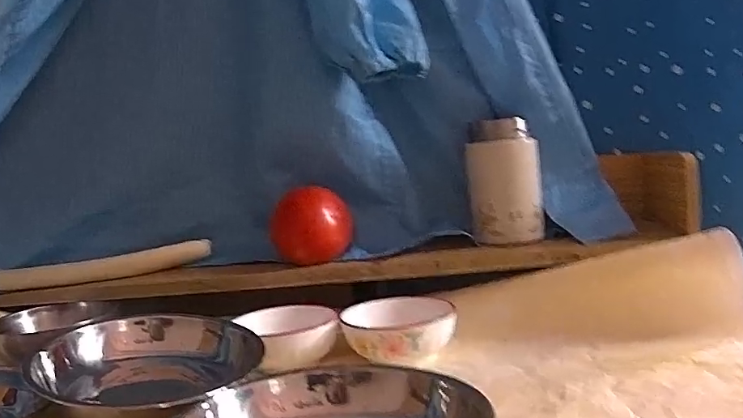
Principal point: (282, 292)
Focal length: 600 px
(1) Roughly where is the pale rolling pin relative to the camera, in cm? Use x right, y down, z forward for the axes and give x, y, z.
Solution: (-18.9, -3.2, 55.2)
